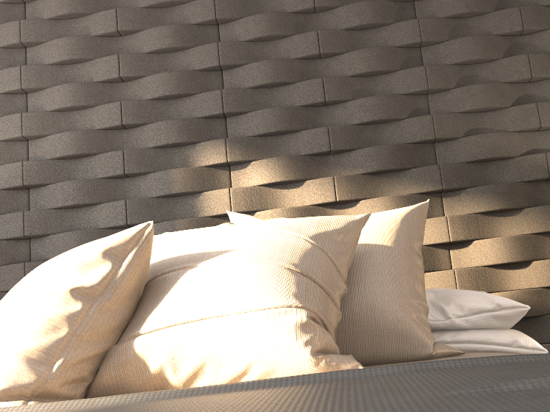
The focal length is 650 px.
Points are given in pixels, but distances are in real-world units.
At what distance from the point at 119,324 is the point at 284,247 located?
15.5 inches

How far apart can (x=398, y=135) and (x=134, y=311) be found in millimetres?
1337

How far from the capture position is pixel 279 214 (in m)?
2.44

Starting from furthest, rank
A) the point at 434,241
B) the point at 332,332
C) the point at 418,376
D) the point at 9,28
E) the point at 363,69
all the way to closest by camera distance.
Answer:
the point at 9,28 > the point at 363,69 > the point at 434,241 > the point at 332,332 > the point at 418,376

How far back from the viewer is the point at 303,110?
2529mm

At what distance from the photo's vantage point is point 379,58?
8.23 ft

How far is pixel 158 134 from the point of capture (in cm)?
256

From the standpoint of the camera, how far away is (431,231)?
2366 mm

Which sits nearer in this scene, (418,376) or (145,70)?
(418,376)

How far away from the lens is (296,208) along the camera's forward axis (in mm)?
2437

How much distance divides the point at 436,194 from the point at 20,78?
1.71m

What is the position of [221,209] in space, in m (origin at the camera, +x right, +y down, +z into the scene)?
(-0.20, 0.01, 2.47)

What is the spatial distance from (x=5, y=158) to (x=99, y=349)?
1526 mm

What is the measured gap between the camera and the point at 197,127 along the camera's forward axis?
8.40 feet

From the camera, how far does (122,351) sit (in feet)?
4.49

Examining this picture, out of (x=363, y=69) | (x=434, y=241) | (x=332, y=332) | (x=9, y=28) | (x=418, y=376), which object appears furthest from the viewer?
(x=9, y=28)

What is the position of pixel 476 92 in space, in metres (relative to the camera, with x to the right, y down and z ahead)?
(0.77, -0.44, 2.44)

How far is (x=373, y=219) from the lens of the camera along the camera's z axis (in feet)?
6.00

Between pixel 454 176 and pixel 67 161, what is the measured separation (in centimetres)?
151

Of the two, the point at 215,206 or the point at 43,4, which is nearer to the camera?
the point at 215,206

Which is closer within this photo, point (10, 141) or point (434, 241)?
point (434, 241)

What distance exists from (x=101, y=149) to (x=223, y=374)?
4.93ft

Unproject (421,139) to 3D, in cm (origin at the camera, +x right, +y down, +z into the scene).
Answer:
(56, -25, 243)
